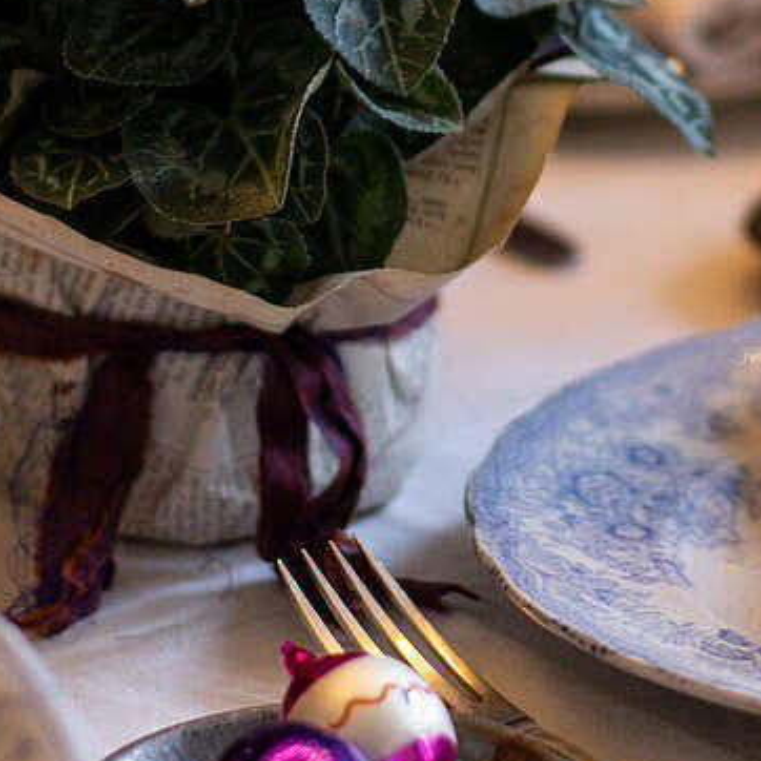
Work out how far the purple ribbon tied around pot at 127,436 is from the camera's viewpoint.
90.3 cm
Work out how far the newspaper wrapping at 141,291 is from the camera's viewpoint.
87.8 cm
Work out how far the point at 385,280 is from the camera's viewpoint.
88.5 cm
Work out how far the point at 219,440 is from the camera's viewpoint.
90.8 cm
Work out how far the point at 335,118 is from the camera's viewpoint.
89.2 cm
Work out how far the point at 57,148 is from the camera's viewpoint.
86.3 cm
